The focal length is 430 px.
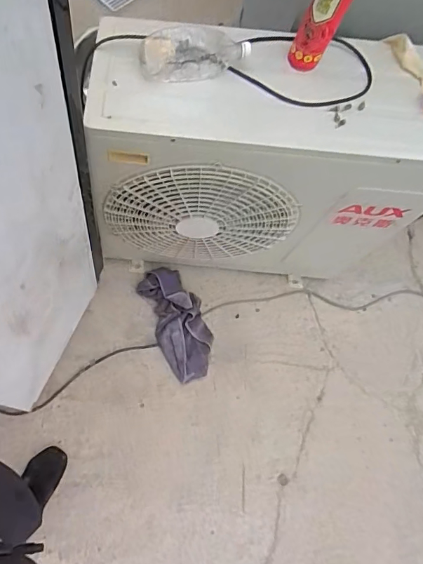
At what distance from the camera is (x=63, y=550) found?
1139 mm

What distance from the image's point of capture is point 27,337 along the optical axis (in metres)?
0.867

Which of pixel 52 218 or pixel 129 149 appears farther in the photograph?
pixel 129 149

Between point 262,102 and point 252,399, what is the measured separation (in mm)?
882

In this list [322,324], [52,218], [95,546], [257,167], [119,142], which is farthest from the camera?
[322,324]

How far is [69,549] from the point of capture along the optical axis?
1144 mm

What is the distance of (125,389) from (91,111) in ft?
2.767

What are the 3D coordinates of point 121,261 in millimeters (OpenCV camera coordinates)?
(-316, -72, 1410)

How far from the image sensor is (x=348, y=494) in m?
1.365

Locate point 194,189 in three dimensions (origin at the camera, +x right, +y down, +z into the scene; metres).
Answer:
(-0.049, -0.214, 0.985)

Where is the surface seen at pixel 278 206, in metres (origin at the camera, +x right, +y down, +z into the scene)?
(0.146, -0.181, 1.057)

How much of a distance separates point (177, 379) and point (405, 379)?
2.445ft

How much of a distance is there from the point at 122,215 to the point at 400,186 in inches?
25.04

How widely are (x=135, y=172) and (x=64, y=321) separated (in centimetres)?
45.2

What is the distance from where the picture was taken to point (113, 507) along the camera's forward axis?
1201 millimetres

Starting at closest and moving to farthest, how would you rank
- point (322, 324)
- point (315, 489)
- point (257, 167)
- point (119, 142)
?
point (119, 142)
point (257, 167)
point (315, 489)
point (322, 324)

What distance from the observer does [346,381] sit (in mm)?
1474

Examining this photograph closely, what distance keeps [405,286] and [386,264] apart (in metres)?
0.100

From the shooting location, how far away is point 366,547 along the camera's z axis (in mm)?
1320

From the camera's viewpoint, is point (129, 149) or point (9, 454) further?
point (9, 454)

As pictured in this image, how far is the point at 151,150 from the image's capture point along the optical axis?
851mm

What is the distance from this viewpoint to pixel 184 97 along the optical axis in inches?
33.54

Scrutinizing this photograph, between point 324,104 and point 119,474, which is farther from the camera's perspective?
point 119,474
